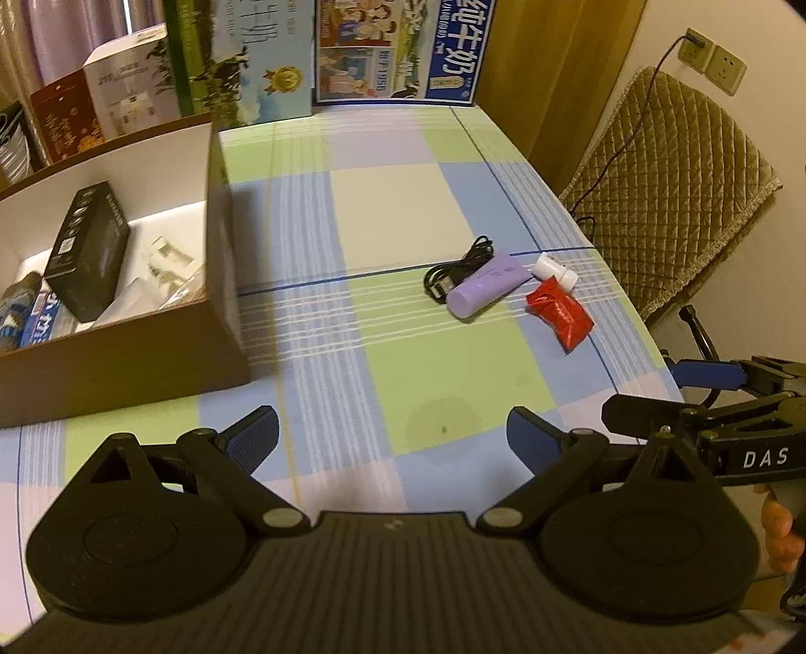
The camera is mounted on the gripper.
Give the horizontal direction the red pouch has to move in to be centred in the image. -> Left
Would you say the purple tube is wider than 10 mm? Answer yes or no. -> Yes
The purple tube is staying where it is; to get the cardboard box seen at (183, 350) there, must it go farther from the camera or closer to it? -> Farther
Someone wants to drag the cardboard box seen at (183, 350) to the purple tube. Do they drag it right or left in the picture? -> Right
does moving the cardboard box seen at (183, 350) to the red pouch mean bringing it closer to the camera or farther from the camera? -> Farther
